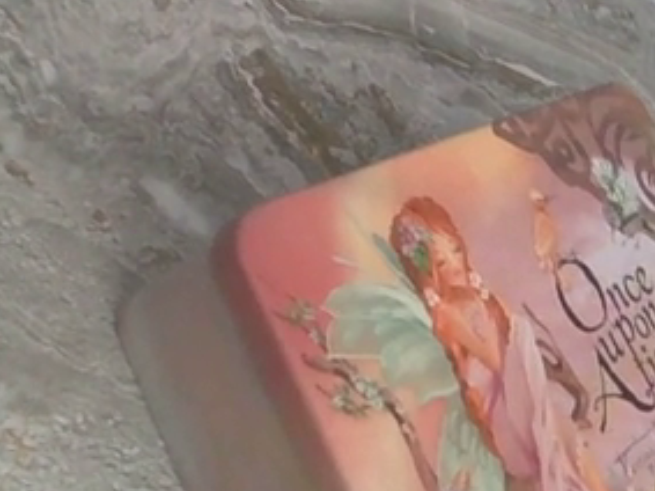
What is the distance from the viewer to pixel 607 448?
31.9 cm

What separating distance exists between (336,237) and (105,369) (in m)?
0.10

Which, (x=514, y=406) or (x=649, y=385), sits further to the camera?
(x=649, y=385)

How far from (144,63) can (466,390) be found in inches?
7.13

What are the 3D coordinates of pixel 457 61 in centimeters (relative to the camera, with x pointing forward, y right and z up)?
(49.3, 6.9, 9.9)

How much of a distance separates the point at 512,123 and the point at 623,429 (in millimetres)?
115

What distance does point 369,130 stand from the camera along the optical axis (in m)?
0.43

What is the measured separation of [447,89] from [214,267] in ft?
0.83

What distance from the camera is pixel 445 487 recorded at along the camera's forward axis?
0.27 m

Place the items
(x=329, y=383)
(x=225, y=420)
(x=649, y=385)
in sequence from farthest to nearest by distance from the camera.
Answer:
1. (x=649, y=385)
2. (x=225, y=420)
3. (x=329, y=383)

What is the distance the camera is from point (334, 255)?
0.27m

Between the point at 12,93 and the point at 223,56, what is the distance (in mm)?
103

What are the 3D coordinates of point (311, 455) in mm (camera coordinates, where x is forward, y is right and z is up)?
(256, -5, -57)

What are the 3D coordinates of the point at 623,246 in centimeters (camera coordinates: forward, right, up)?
(36.7, 11.3, 0.0)

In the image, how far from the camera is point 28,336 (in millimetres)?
294

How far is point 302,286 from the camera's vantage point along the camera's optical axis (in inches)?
10.29

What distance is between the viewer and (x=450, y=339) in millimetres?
290

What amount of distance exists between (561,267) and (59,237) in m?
0.18

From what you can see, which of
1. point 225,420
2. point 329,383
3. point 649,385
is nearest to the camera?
point 329,383

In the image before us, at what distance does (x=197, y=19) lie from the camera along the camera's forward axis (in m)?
0.39

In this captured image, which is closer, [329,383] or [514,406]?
[329,383]

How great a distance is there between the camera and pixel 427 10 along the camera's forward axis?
49.3 centimetres
